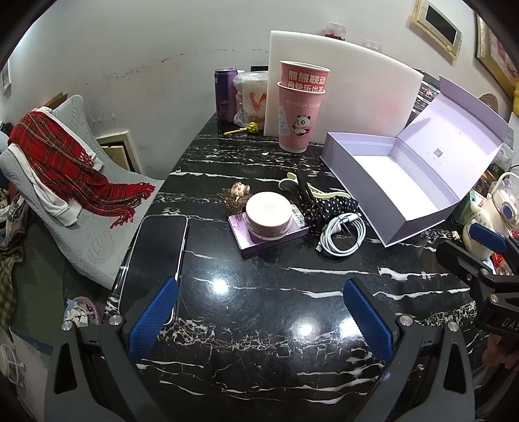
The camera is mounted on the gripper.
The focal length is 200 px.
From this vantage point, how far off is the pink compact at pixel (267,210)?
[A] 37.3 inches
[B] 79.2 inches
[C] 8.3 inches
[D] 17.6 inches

[C] 8.3 inches

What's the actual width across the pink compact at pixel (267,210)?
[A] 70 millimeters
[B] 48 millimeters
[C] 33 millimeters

[B] 48 millimeters

